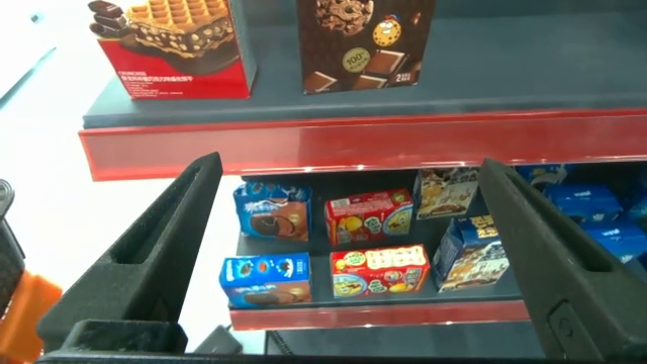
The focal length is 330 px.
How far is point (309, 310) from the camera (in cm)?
49.5
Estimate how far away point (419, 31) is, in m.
0.215
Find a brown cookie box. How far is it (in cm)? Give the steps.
Location: (366, 40)
Opposite edges: (299, 47), (425, 47)
Size in the image = 425 - 299 = 126 px
Actual size: about 8.5 cm
Distance = focal length * actual size / size in the image = 330 * 8.5 / 126 = 22.3 cm
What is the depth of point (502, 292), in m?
0.497
